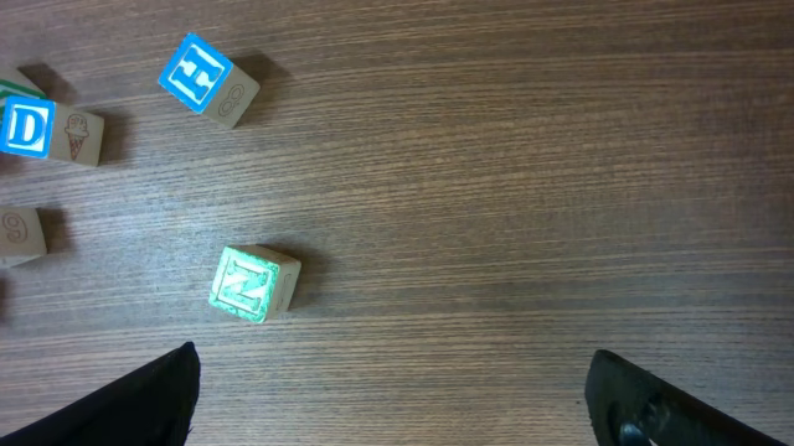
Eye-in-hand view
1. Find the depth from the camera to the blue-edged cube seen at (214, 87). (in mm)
191 mm
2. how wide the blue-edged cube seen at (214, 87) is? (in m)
0.029 m
